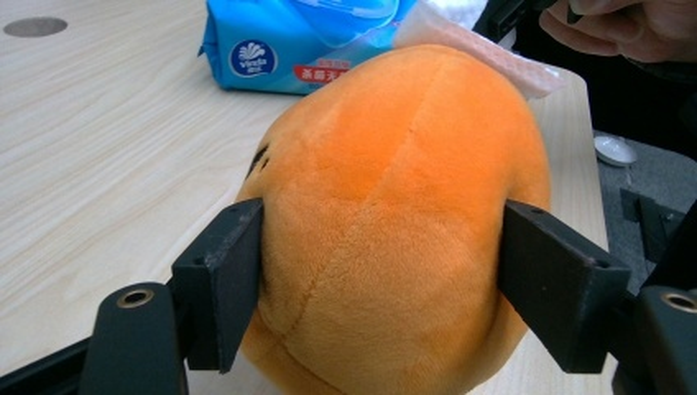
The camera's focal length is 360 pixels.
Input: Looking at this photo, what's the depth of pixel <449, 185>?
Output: 8.0 cm
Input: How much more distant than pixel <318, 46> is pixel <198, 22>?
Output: 11.9 cm
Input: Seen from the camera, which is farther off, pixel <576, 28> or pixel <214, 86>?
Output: Pixel <214, 86>
